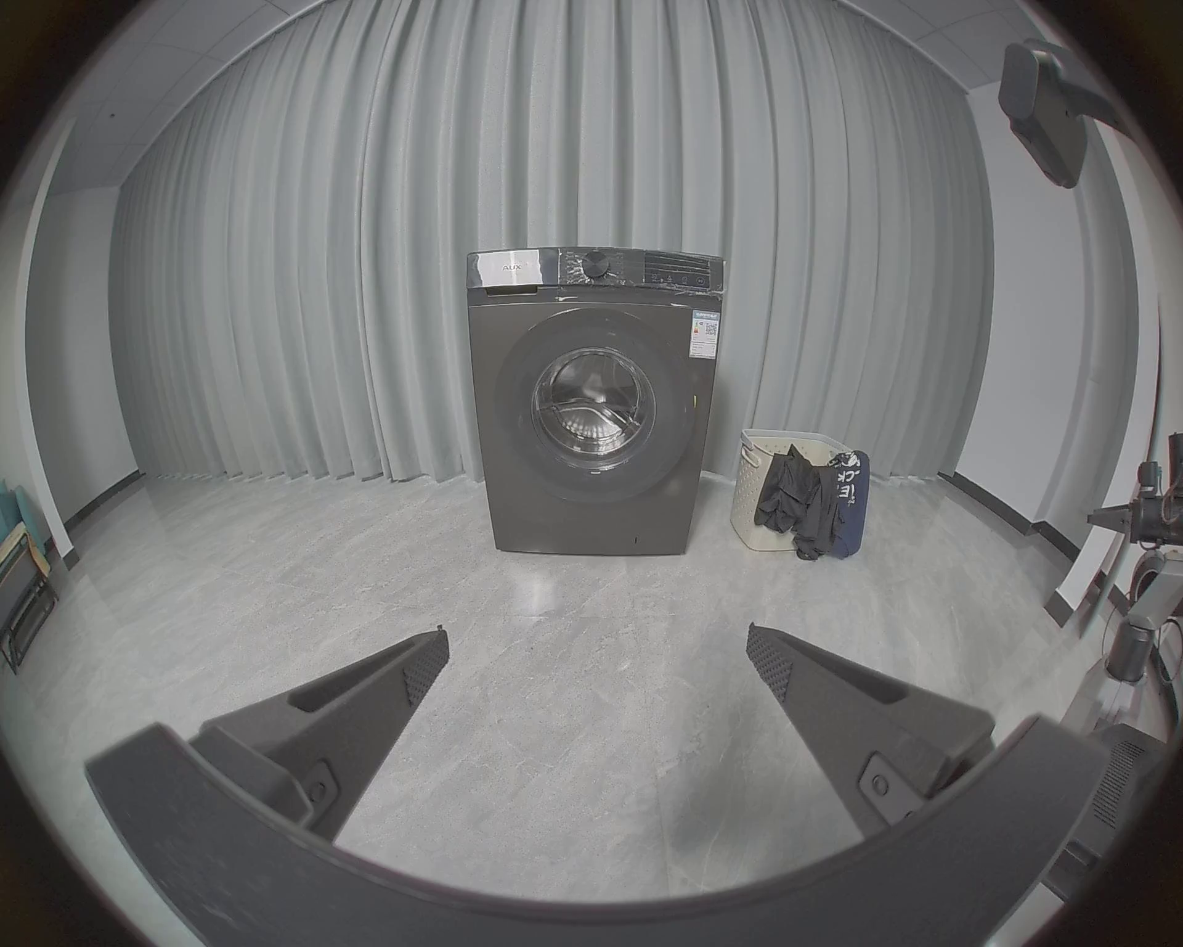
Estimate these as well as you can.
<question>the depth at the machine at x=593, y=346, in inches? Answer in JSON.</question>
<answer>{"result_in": 27.6}</answer>
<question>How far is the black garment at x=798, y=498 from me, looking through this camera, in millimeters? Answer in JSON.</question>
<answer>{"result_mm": 788}</answer>
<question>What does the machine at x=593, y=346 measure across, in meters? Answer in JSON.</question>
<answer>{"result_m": 0.581}</answer>
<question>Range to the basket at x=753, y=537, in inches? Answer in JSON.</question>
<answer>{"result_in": 38.2}</answer>
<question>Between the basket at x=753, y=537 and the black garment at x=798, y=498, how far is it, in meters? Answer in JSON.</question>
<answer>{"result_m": 0.235}</answer>
